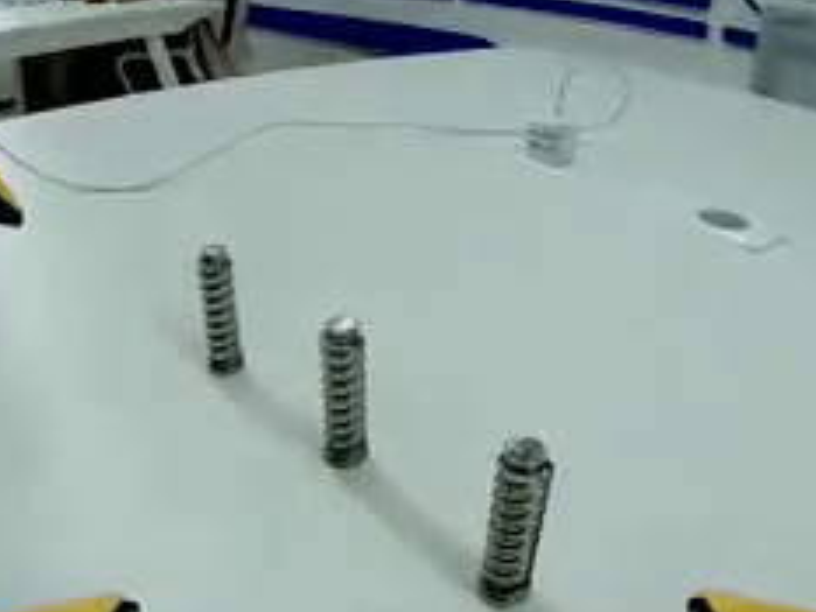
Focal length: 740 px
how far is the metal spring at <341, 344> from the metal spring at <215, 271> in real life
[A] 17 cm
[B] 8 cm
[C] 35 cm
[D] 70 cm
[B]
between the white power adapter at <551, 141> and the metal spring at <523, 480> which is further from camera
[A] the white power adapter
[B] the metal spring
[A]
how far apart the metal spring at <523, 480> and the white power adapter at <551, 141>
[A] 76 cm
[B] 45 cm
[B]
